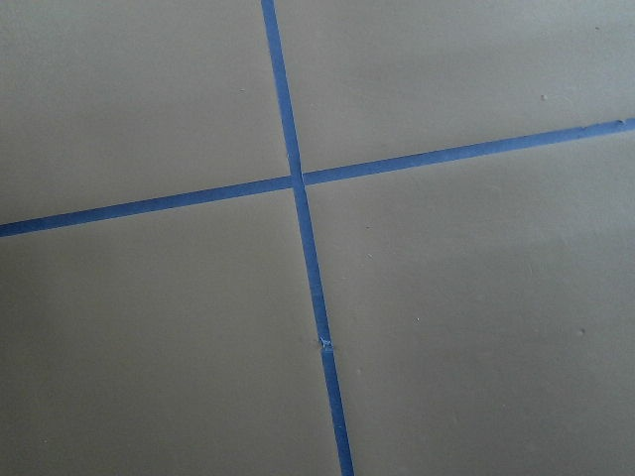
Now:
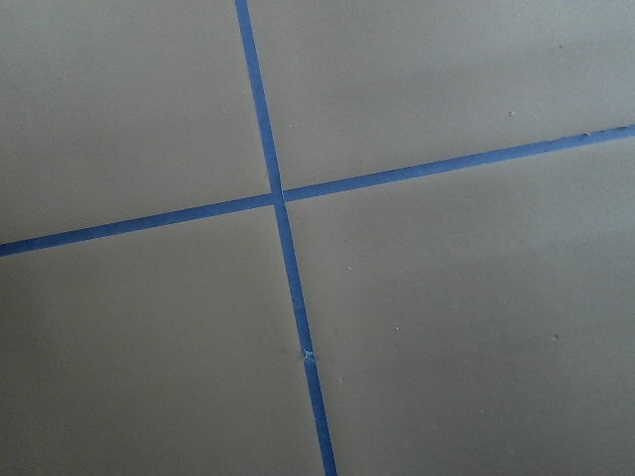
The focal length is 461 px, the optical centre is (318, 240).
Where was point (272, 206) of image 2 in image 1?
[291, 190]
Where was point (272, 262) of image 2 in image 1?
[290, 247]
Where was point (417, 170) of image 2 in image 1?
[443, 154]
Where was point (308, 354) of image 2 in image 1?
[325, 343]
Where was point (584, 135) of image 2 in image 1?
[619, 122]
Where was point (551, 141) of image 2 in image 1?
[584, 127]
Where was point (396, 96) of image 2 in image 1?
[423, 77]
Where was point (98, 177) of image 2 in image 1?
[110, 155]
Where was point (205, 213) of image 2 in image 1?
[221, 195]
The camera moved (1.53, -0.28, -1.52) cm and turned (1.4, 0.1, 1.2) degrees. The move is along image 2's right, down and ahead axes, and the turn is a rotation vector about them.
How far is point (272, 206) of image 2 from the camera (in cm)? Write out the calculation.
In image 1: (291, 190)
Lens distortion: small
With the camera's turn undone = (291, 190) rotated by (-1.4, -0.1, -1.2) degrees = (289, 202)
Shift in x = 289 - 272 = 17 px
Pixels from centre = 289 - 318 = -29 px
Depth = (focal length × move right - pixels from centre × move ahead) / shift = (461 × 1.53 - (-29) × (-1.52)) / 17 = (705.33 - 44.08) / 17 = 661.25 / 17 = 38.9 cm
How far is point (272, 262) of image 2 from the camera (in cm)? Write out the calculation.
In image 1: (290, 247)
Lens distortion: small
With the camera's turn undone = (290, 247) rotated by (-1.4, -0.1, -1.2) degrees = (289, 259)
Shift in x = 289 - 272 = 17 px
Pixels from centre = 289 - 318 = -29 px
Depth = (focal length × move right - pixels from centre × move ahead) / shift = (461 × 1.53 - (-29) × (-1.52)) / 17 = (705.33 - 44.08) / 17 = 661.25 / 17 = 38.9 cm
